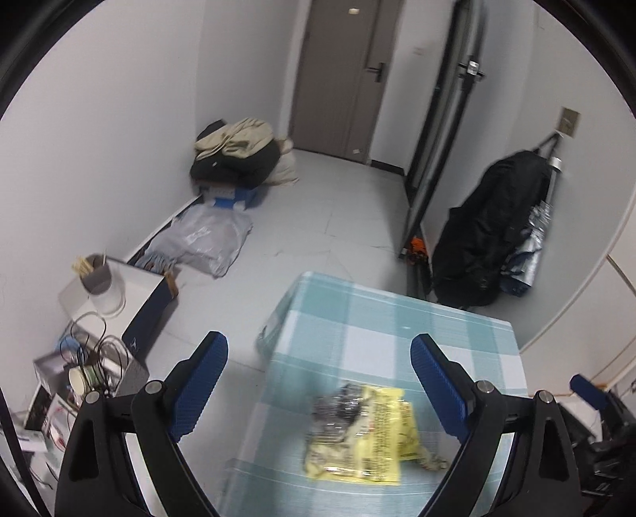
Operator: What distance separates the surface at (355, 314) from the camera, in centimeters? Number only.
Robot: 35.1
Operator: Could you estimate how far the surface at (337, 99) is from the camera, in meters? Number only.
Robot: 1.878
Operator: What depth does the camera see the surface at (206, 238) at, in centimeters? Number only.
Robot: 85.3
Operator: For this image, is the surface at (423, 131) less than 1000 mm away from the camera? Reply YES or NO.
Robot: NO
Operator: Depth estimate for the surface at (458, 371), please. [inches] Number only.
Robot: 2.9
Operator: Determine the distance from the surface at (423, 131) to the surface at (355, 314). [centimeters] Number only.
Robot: 198.8
